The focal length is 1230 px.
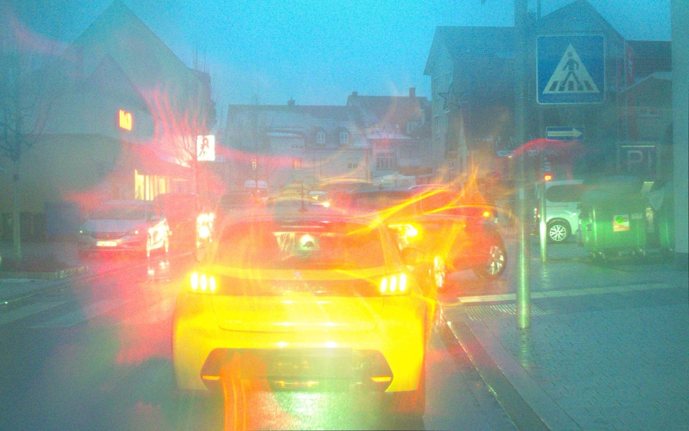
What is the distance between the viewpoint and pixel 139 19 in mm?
76396

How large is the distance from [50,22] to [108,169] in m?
18.9

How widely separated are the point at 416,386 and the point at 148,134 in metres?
41.6

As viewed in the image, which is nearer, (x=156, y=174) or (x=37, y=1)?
(x=37, y=1)

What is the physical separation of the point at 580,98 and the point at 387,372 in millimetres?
6436

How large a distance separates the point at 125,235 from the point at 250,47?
23.2 metres

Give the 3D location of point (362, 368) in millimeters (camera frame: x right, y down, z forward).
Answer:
(130, 971, 7657)

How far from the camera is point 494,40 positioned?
13421 mm

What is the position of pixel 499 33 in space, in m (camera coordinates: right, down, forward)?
(1.70, -1.92, 13.33)

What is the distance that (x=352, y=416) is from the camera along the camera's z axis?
24.9 ft

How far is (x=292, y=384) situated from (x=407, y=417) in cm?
76

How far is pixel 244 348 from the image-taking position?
25.1 ft

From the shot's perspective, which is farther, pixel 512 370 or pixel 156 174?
pixel 156 174

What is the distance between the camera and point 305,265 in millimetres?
7759

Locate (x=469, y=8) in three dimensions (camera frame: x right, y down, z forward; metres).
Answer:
(1.39, -2.20, 13.41)

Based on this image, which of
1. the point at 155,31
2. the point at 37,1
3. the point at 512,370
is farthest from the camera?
the point at 155,31

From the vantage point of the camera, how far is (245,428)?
7.56 m

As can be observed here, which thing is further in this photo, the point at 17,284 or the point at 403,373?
the point at 17,284

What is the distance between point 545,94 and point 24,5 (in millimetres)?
14263

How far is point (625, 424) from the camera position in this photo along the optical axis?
8.11 meters

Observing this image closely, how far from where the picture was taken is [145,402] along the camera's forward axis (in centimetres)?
894

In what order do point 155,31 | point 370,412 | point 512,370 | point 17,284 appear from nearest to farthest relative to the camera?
point 370,412, point 512,370, point 17,284, point 155,31

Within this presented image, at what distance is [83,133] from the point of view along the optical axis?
42.0 meters
